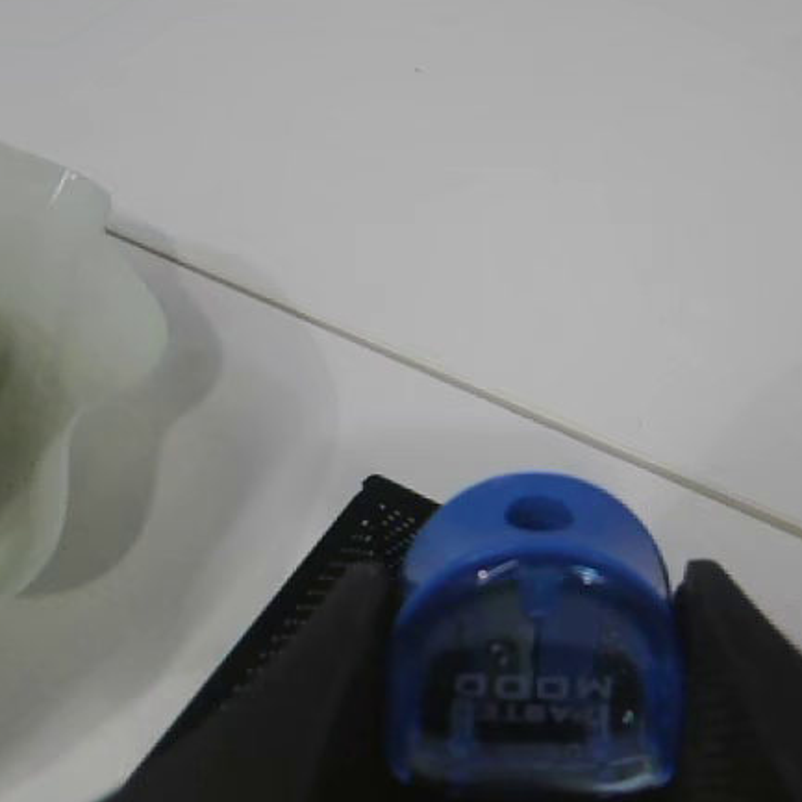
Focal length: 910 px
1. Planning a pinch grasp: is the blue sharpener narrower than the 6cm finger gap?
yes
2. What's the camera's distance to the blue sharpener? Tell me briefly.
The blue sharpener appears at a camera distance of 9.9cm.
